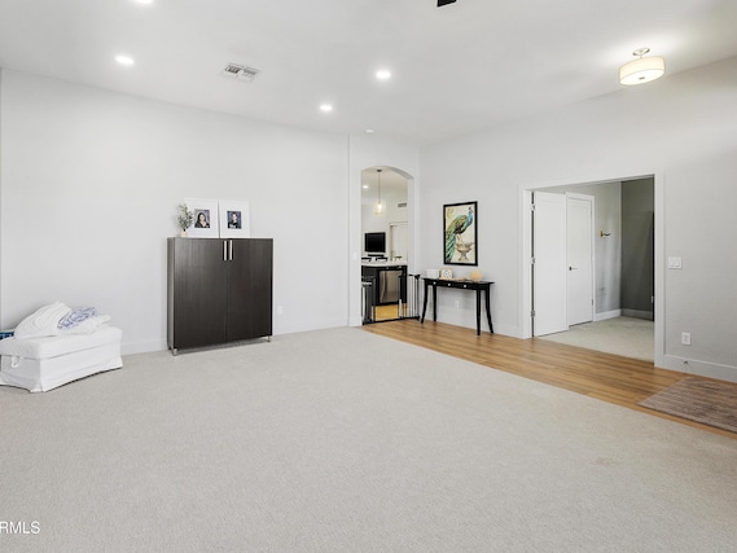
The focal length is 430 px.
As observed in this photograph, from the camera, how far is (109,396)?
3.34 metres

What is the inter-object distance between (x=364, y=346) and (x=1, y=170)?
4013mm

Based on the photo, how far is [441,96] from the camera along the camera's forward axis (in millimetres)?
4733

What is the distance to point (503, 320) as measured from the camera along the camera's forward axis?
5.92 m

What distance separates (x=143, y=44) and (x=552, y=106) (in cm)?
430

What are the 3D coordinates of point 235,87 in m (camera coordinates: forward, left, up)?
(4.42, 1.38, 1.96)

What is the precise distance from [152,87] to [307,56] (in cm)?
184

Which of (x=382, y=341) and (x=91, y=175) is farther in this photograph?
(x=382, y=341)

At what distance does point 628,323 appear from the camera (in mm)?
6749

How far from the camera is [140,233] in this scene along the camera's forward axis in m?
4.72

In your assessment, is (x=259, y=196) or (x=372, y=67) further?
(x=259, y=196)

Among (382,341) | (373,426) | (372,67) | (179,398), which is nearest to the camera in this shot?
(373,426)

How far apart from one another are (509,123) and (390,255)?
22.8ft

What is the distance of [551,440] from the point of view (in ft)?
8.60

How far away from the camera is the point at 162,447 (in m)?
2.50

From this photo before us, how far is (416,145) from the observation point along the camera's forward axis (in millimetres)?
6998

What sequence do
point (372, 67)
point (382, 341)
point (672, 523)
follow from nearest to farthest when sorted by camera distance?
point (672, 523) → point (372, 67) → point (382, 341)

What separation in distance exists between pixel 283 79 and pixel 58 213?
2.61 meters

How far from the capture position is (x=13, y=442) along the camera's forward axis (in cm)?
255

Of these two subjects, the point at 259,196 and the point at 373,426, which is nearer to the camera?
the point at 373,426

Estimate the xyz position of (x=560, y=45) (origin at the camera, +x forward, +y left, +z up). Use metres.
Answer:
(3.58, -1.58, 1.91)

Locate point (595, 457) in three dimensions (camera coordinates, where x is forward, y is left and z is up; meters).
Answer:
(2.41, -1.26, -1.01)

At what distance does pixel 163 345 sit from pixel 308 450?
10.4 ft
